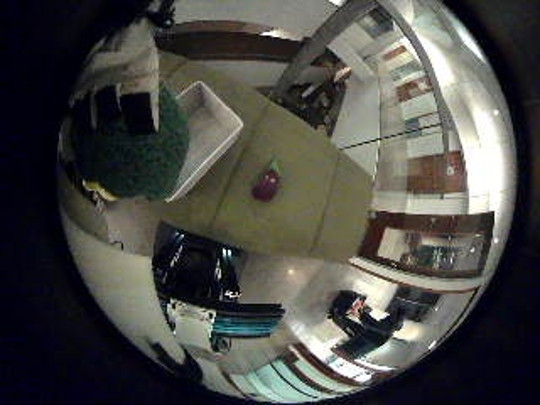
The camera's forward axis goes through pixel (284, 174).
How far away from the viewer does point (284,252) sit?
60 centimetres
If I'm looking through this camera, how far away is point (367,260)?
136 centimetres
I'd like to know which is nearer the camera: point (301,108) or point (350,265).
point (350,265)
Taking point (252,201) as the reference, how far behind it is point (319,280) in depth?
69 centimetres
